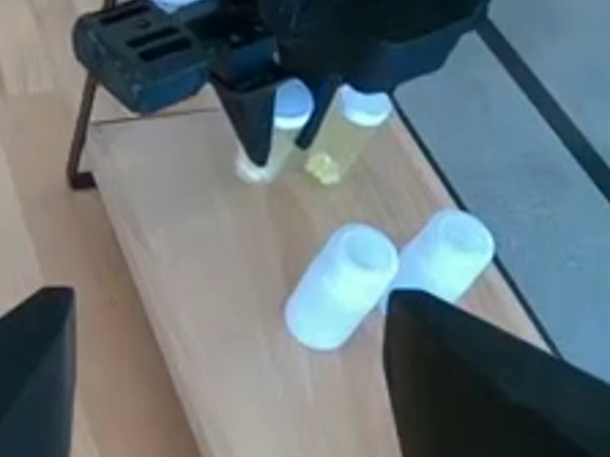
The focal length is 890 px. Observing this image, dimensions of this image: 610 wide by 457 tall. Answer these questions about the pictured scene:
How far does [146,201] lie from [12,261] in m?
0.08

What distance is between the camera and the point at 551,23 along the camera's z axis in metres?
2.51

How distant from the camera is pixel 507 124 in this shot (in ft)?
7.08

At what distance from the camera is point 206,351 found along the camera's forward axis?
41.0 centimetres

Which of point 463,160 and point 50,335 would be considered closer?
point 50,335

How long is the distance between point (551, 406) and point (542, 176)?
2.06 meters

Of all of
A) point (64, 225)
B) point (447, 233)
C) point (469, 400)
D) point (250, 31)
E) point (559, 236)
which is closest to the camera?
point (469, 400)

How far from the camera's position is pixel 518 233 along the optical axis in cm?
192.7

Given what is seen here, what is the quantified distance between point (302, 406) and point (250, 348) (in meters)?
0.04

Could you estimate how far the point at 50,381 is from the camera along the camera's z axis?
0.09m

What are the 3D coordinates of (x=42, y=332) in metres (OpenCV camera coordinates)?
(-0.027, 0.011, 0.089)

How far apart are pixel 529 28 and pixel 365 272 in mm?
2202

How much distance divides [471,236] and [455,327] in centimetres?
33.1

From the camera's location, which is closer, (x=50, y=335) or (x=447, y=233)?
(x=50, y=335)

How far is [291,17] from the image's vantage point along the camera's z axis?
0.35 meters

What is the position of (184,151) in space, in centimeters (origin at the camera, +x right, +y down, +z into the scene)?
(-6.6, -4.2, 47.6)

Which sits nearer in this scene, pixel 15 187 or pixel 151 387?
pixel 151 387

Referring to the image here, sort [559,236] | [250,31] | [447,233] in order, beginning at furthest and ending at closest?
[559,236] → [447,233] → [250,31]

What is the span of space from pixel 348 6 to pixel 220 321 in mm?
162

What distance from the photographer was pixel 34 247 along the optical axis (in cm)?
46.1

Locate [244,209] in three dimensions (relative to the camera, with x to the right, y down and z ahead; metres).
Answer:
(-0.033, -0.010, 0.469)

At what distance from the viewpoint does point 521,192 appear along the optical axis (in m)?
2.01

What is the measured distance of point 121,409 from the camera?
1.393 feet
